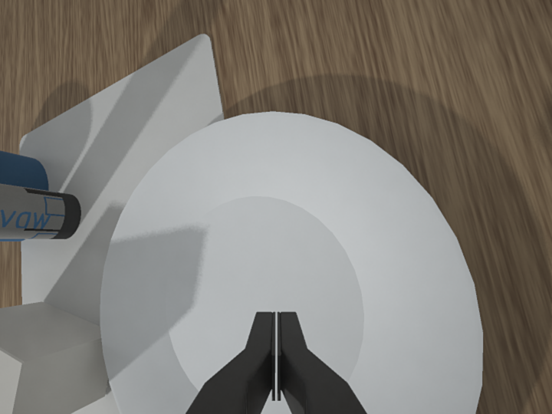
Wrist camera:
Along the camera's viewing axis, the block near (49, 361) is 20 cm out.
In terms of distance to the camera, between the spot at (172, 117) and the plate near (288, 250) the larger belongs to the spot at (172, 117).
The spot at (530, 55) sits 16 cm from the camera.
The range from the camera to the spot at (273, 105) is 22 cm.
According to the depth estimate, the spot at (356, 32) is 20 cm from the camera.
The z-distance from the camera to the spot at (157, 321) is 23 cm.
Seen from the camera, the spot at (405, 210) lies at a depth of 16 cm.
